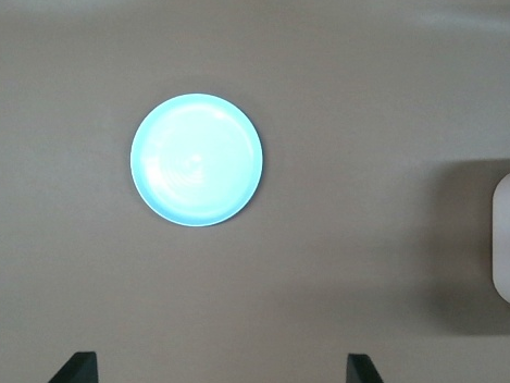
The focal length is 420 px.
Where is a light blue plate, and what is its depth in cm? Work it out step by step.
Pixel: (197, 159)
Edges: (131, 159), (262, 159)
Size in the image = 262 - 131 = 131 px
Physical size ≈ 18.6 cm
Depth = focal length * physical size / size in the image = 420 * 18.6 / 131 = 59.6 cm
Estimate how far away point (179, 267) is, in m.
0.616
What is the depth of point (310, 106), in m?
0.606
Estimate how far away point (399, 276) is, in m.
0.615
